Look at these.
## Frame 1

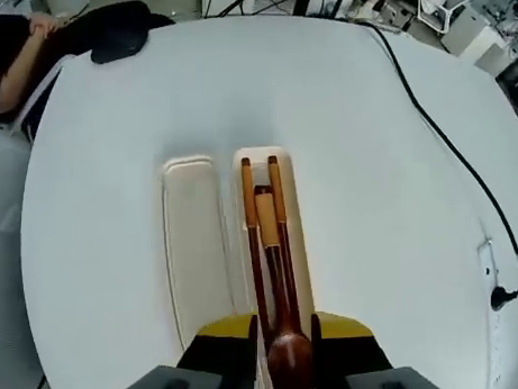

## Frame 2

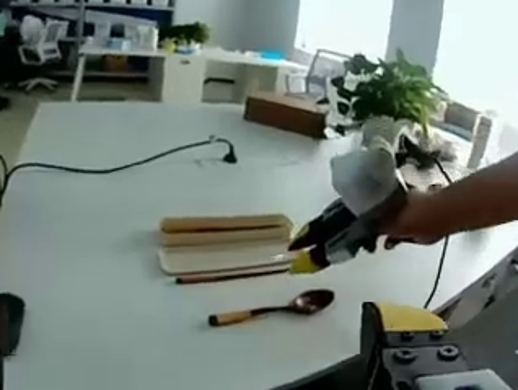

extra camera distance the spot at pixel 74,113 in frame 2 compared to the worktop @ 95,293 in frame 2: 614 mm
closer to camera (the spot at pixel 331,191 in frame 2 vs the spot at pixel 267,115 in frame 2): the spot at pixel 331,191 in frame 2
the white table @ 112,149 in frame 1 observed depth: 216 mm
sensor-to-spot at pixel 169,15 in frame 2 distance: 4565 mm
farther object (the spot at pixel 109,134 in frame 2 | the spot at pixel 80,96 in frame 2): the spot at pixel 80,96 in frame 2
